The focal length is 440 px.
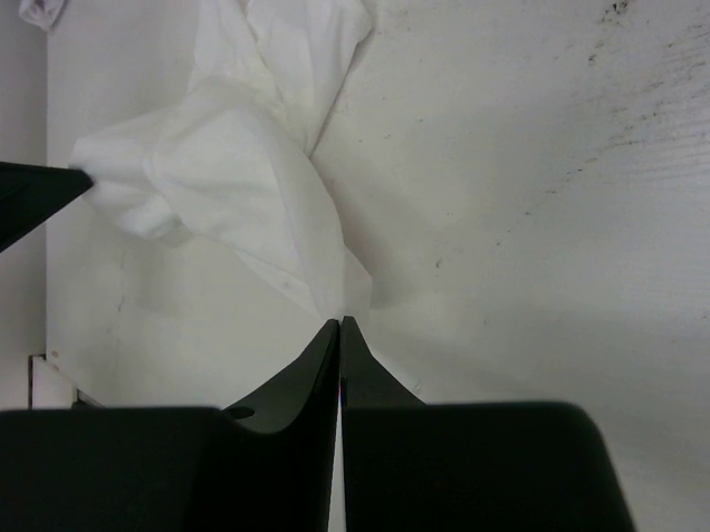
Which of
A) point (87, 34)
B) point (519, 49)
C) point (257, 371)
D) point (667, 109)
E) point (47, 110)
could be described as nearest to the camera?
point (667, 109)

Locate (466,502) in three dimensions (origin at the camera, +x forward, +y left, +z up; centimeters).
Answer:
(2.9, -0.7, -1.6)

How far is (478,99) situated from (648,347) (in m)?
0.117

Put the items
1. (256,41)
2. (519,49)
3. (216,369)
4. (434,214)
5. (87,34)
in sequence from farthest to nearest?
(87,34) > (216,369) > (256,41) > (434,214) > (519,49)

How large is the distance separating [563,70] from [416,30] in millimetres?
76

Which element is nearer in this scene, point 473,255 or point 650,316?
point 650,316

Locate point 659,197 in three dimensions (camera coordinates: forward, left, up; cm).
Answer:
(14.5, -10.2, 2.3)

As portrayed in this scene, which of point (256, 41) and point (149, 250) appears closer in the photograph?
point (256, 41)

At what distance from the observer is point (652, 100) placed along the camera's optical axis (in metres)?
0.146

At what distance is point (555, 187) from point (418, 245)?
66mm

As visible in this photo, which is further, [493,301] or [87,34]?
[87,34]

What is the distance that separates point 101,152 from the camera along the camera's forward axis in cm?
29.0

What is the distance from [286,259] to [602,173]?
15.0 centimetres

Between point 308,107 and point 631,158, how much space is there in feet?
0.527

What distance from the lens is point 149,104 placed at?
40.0 centimetres

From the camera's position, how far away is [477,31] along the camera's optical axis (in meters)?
0.187

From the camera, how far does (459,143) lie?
0.194 metres

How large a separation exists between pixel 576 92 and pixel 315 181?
0.401ft

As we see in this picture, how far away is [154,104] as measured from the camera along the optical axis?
0.393m

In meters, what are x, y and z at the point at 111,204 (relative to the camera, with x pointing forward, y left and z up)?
(0.308, 0.172, 0.043)

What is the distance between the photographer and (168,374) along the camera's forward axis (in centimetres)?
38.0

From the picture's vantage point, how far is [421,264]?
207mm

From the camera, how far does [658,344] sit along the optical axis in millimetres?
145
